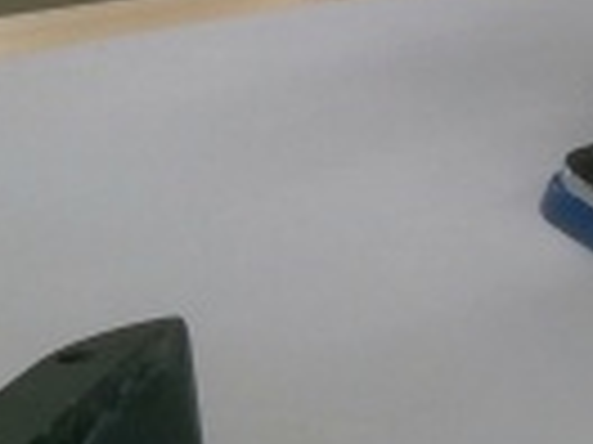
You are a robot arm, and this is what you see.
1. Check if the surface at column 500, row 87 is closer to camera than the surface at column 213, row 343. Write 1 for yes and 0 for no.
0
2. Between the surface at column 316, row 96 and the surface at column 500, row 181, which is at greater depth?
The farther one is the surface at column 316, row 96.
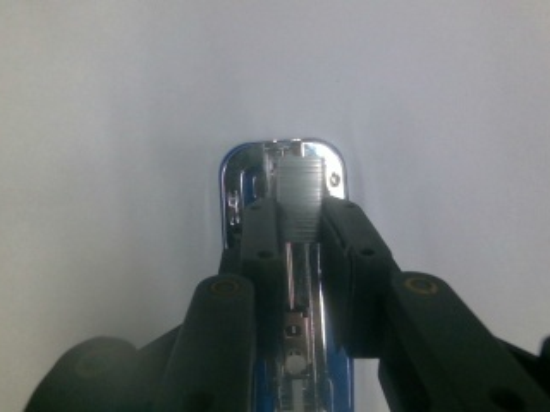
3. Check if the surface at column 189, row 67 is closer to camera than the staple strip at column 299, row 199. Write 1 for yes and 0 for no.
0
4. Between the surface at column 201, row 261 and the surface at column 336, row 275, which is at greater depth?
The farther one is the surface at column 201, row 261.
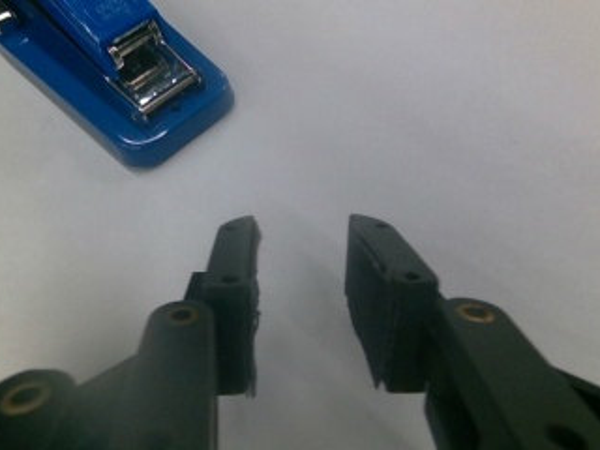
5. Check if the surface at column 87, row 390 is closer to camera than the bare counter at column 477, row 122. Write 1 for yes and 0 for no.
1
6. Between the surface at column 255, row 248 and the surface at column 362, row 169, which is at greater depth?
The farther one is the surface at column 362, row 169.
